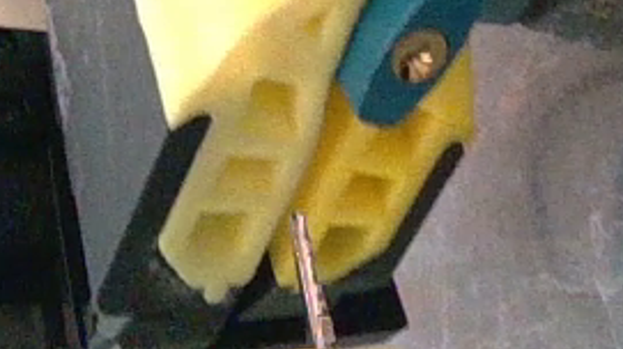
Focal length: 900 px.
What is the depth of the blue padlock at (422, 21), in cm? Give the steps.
Physical size ≈ 1.4 cm
Opposite edges: (365, 7), (468, 32)
Size in pixels = √((468 - 365)² + (32 - 7)²) = 106 px
Depth = focal length · physical size / size in pixels = 900 · 1.4 / 106 = 11.9 cm
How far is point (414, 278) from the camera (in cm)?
26.9
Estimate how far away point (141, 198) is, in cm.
12.6
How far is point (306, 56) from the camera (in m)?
0.124
